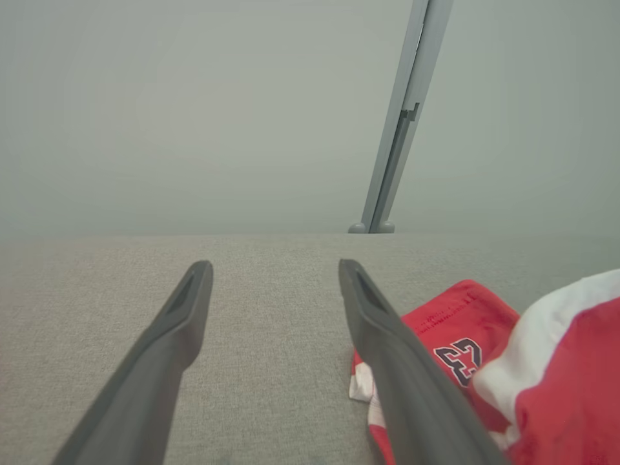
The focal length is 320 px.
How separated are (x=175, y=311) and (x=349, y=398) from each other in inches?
6.45

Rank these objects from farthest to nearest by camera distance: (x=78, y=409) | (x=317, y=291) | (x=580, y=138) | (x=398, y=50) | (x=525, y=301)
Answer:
1. (x=580, y=138)
2. (x=398, y=50)
3. (x=525, y=301)
4. (x=317, y=291)
5. (x=78, y=409)

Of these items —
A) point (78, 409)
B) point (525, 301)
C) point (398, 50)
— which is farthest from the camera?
point (398, 50)

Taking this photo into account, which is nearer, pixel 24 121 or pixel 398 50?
pixel 24 121

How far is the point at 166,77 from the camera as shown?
20.14 inches

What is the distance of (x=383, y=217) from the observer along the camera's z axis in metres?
0.781

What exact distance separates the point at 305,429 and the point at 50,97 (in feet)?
1.994

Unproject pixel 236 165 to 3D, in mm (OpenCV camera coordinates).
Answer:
(-142, -131, 614)

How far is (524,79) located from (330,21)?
1.411 feet

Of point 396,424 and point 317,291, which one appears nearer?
point 396,424

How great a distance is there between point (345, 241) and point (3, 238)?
652mm

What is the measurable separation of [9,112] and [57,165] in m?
0.104

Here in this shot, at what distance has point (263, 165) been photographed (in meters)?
0.629

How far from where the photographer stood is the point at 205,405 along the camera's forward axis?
185mm

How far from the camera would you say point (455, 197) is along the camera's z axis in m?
0.795

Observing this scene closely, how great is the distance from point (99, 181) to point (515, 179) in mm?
917

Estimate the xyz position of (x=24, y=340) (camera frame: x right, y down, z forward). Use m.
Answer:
(-0.208, 0.079, 0.205)

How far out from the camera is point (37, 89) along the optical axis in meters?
0.463

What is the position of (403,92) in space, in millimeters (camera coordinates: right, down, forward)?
(183, -273, 647)

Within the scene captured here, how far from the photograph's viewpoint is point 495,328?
0.240m

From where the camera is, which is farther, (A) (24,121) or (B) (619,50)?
(B) (619,50)

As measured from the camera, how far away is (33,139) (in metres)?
0.491

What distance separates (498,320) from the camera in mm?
248
